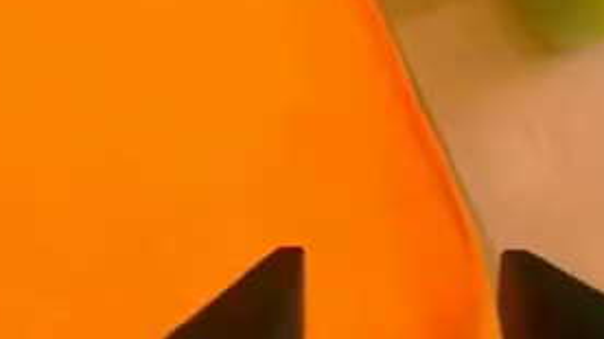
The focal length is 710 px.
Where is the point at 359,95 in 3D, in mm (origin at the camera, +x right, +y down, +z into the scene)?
(17, -21, 198)

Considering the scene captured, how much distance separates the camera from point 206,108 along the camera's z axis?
16.9cm

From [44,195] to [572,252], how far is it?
174 millimetres

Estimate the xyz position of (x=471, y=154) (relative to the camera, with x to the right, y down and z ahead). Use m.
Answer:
(0.054, -0.005, 0.222)

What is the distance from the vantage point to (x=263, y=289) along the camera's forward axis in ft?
0.279

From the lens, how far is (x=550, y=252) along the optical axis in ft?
0.760

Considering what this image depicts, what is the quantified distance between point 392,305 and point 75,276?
0.082m

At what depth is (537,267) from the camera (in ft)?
0.298

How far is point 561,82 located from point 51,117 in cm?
19.0

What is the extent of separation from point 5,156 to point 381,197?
9.6 centimetres

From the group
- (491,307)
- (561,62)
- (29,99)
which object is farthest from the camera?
(561,62)

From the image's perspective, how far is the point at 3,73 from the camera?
0.144 meters

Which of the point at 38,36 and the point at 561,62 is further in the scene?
the point at 561,62

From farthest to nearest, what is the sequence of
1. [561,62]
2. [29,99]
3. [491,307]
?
[561,62] > [491,307] > [29,99]

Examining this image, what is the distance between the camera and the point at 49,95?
14.9cm

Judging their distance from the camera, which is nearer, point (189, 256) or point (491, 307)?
point (189, 256)

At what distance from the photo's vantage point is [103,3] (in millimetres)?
161

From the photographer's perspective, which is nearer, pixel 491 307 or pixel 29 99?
pixel 29 99

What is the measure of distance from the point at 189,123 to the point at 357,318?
0.208ft

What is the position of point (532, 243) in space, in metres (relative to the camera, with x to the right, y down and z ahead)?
(0.075, 0.024, 0.227)

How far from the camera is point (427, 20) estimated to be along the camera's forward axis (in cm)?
22.7

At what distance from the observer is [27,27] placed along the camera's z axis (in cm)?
15.0
